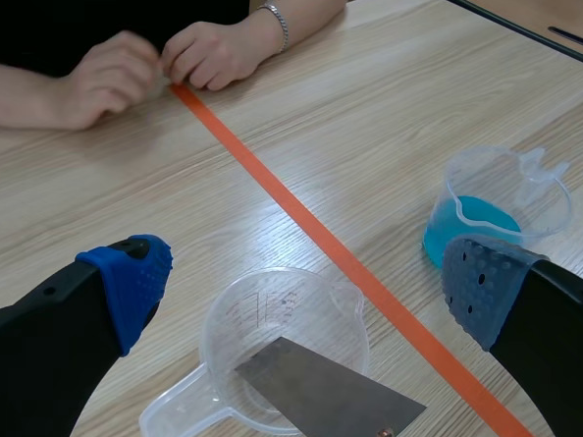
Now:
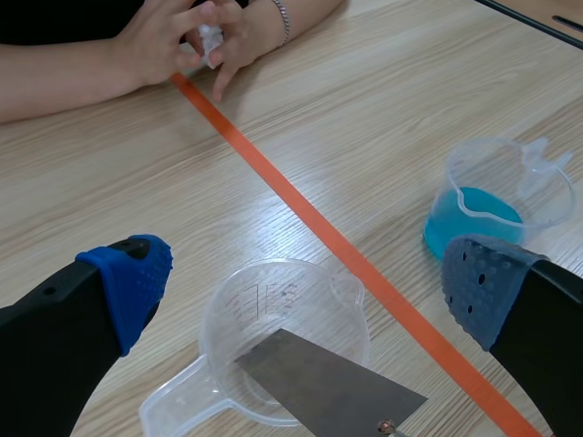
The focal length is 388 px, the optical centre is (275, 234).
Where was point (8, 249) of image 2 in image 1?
[9, 257]
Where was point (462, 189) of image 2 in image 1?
[460, 197]
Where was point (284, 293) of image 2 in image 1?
[284, 301]
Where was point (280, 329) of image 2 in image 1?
[279, 337]
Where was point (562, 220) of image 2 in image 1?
[560, 229]
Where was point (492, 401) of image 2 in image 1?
[492, 409]
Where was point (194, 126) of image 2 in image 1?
[195, 135]
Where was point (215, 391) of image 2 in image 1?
[215, 399]
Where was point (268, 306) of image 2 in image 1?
[268, 314]
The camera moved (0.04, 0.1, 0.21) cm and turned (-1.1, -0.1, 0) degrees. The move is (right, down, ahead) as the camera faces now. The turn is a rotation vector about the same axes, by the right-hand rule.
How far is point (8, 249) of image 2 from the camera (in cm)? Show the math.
Match in image 1: (9, 257)
Lens distortion: small
Without the rotation = (9, 257) rotated by (1.1, 0.1, 0) degrees = (10, 250)
Parallax in x = 10 - 8 = 2 px, too small to triangulate
Depth by eye ≈ 33.7 cm
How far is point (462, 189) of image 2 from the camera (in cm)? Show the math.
Match in image 1: (460, 197)
Lens distortion: small
Without the rotation = (460, 197) rotated by (1.1, 0.1, 0) degrees = (461, 189)
Parallax in x = 461 - 462 = -1 px, too small to triangulate
Depth by eye ≈ 35.3 cm
